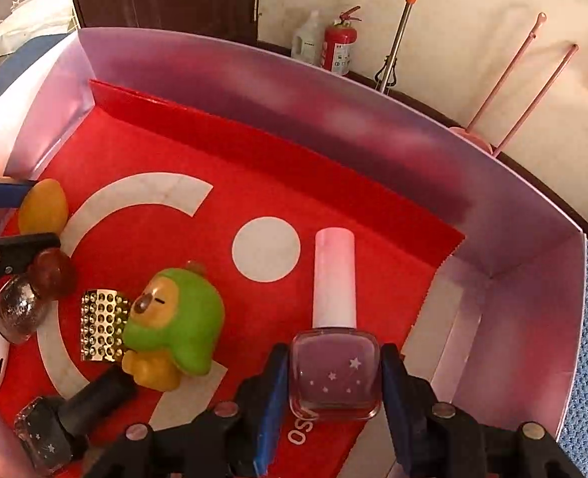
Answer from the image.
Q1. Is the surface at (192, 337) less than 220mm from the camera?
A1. yes

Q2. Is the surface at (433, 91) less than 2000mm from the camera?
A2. yes

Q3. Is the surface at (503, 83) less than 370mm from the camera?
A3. no

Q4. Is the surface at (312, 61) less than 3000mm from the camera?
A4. yes

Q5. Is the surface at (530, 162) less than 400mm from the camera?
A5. no

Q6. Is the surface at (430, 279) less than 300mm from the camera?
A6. yes

